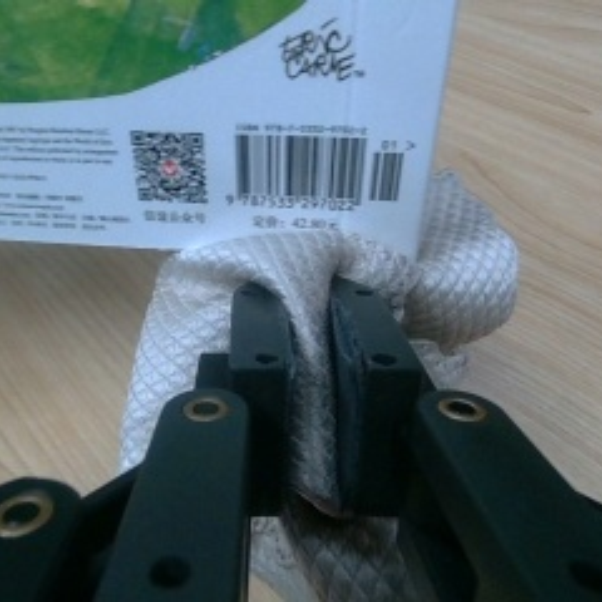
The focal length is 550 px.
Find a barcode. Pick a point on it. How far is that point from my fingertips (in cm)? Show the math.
Where the fingertips would meet: at (290, 332), depth ~ 11.2 cm
Barcode: at (289, 166), depth ~ 10.1 cm
Ahead = object depth - fingertip depth = 10.1 - 11.2 = -1.1 cm
Right of the fingertips ~ -0.1 cm
Down from the fingertips ~ -3.1 cm
Straight-line distance = sqrt(ahead**2 + right**2 + down**2) = sqrt((-1.1)**2 + (-0.1)**2 + (-3.1)**2) = 3.3 cm
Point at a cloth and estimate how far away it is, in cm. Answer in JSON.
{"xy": [324, 553], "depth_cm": 8.4}
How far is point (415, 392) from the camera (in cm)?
7.5
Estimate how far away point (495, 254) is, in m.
0.116
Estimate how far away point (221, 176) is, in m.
0.104
